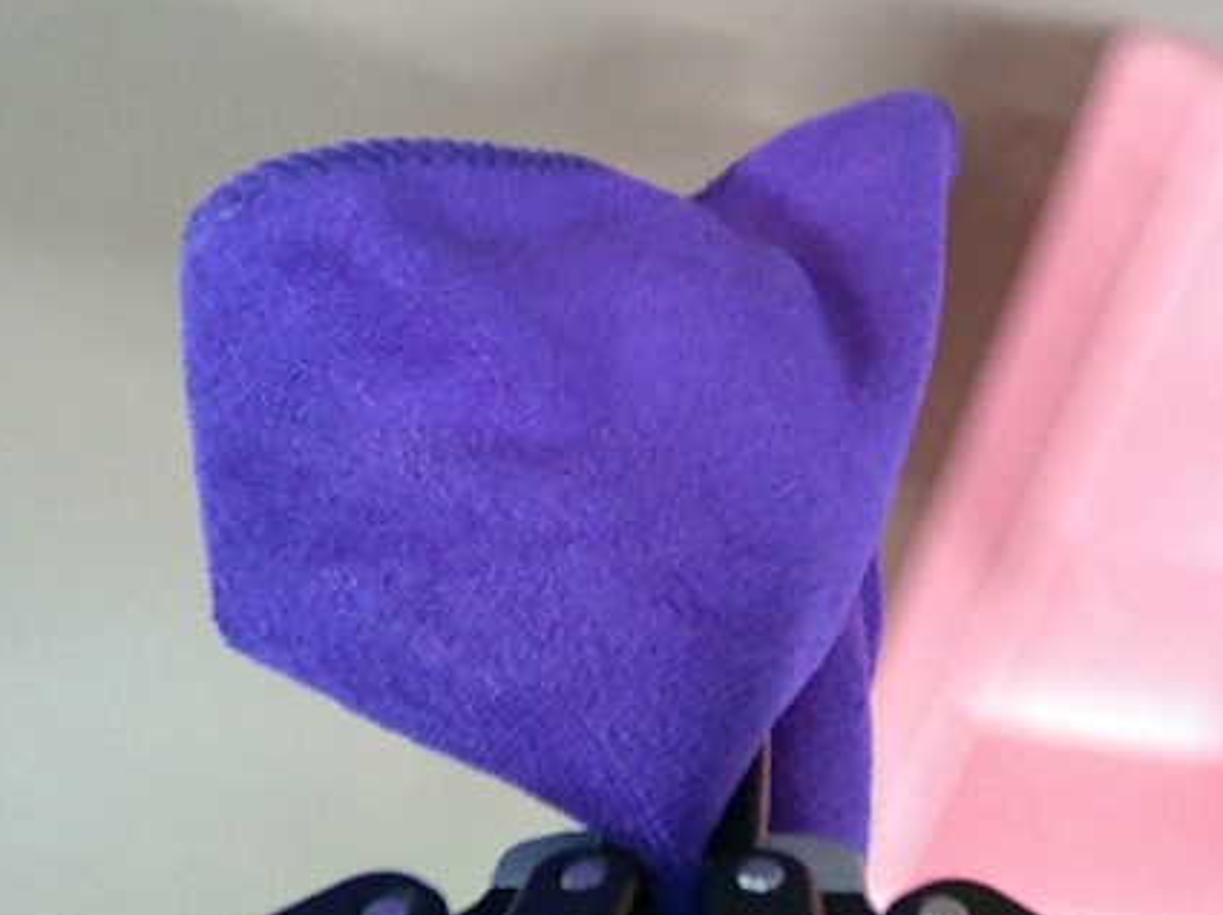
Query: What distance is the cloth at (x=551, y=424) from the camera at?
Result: 13.1 cm.
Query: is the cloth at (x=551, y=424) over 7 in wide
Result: Nope.
